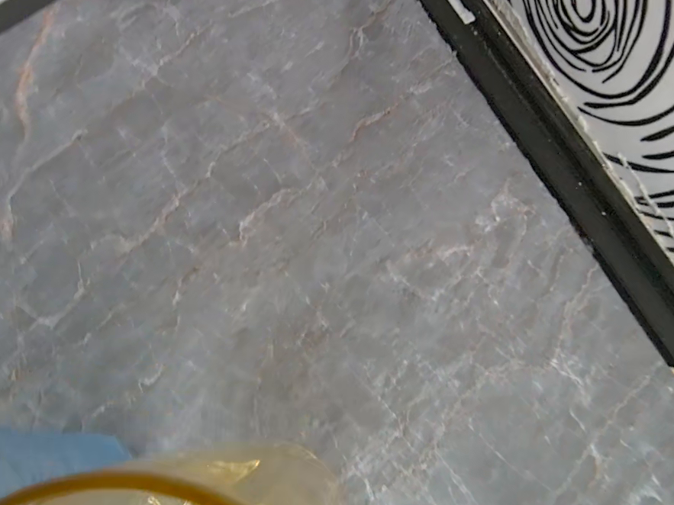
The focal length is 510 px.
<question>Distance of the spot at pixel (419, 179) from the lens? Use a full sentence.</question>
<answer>The spot at pixel (419, 179) has a depth from the camera of 29.2 cm.</answer>
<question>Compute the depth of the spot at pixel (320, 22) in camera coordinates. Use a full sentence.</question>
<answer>The camera sees the spot at pixel (320, 22) at a depth of 32.6 cm.</answer>
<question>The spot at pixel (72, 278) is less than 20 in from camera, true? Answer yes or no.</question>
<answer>yes</answer>
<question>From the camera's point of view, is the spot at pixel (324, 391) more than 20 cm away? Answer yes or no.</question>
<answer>yes</answer>
